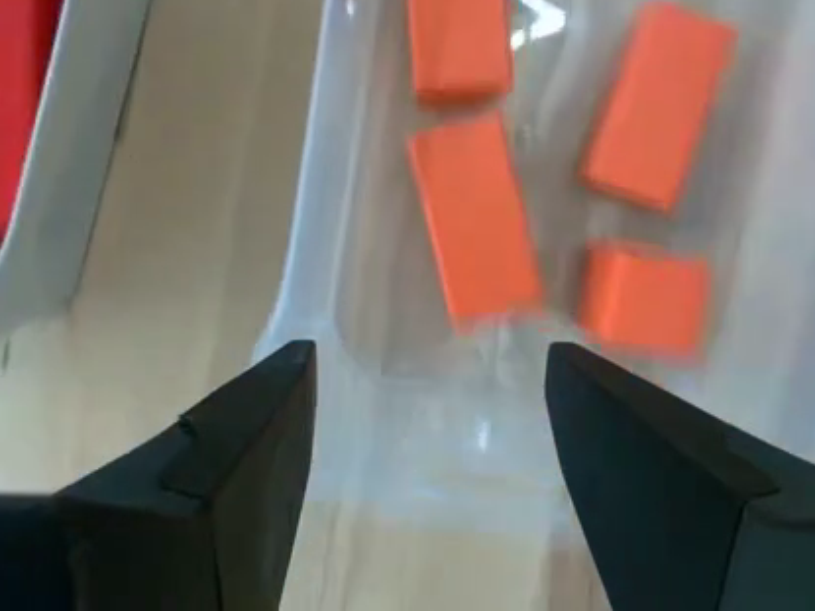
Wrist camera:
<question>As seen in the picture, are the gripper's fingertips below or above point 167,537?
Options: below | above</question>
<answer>above</answer>
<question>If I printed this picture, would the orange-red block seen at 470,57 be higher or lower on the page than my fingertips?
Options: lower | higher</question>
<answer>higher</answer>
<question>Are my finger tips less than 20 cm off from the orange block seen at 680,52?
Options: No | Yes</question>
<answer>Yes</answer>
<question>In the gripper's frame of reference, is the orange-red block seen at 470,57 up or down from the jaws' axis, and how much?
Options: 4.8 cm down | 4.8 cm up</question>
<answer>4.8 cm up</answer>
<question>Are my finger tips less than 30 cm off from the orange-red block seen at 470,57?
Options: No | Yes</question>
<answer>Yes</answer>
